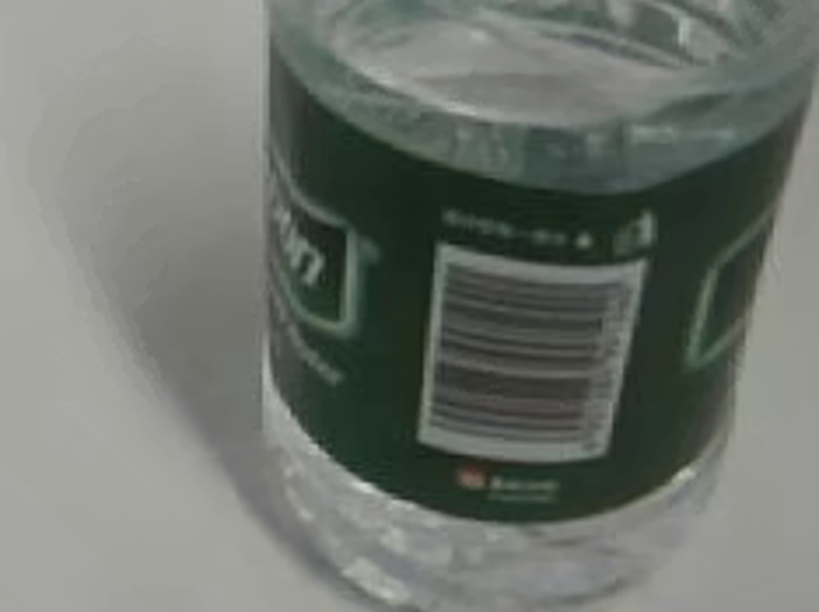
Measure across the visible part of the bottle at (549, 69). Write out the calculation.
Physical span ≈ 5.4 cm
Edges: (271, 69), (817, 69)
Span in the image = 817 - 271 = 546 px
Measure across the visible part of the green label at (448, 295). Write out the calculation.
Physical span ≈ 5.2 cm
Edges: (275, 274), (744, 331)
Span in the image = sqrt((744 - 275)^2 + (331 - 274)^2) = 472 px
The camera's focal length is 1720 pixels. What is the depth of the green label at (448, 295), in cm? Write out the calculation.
Depth = focal length * physical span / span in the image = 1720 * 5.2 / 472 = 18.9 cm
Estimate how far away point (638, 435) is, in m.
0.189
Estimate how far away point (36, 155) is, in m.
0.297
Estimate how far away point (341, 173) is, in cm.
17.6
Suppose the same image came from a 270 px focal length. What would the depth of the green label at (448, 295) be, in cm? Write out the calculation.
Depth = focal length * physical span / span in the image = 270 * 5.2 / 472 = 3.0 cm
